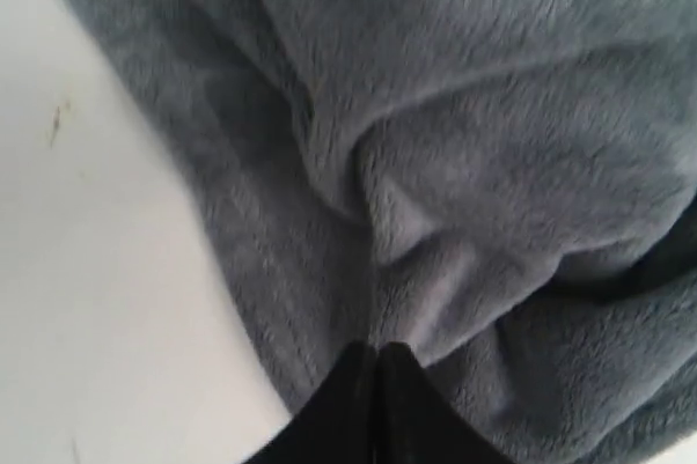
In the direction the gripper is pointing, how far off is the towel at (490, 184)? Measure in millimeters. 49 mm
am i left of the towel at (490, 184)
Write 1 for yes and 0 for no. 1
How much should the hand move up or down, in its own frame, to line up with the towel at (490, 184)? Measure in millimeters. up: 38 mm
